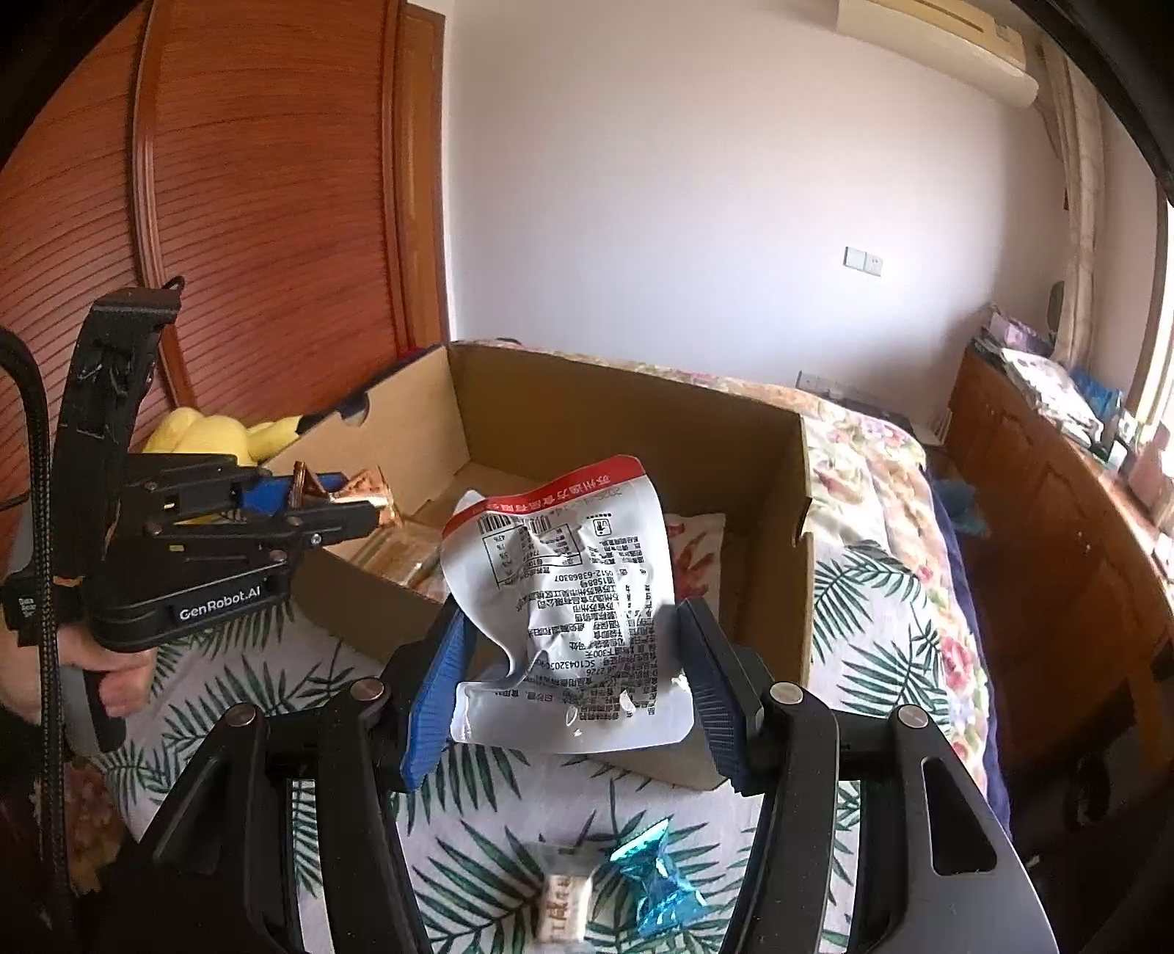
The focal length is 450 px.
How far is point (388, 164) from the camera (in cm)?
90.2
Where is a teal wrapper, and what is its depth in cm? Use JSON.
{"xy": [642, 859], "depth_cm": 16.1}
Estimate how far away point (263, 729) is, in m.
0.060
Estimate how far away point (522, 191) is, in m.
1.757
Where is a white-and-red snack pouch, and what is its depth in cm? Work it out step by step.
Position in the image: (560, 571)
Edges: (475, 624), (673, 595)
Size in pixels = sqrt((673 - 475)^2 + (624 - 595)^2) = 200 px
Physical size ≈ 5.2 cm
Depth = focal length * physical size / size in pixels = 450 * 5.2 / 200 = 11.7 cm
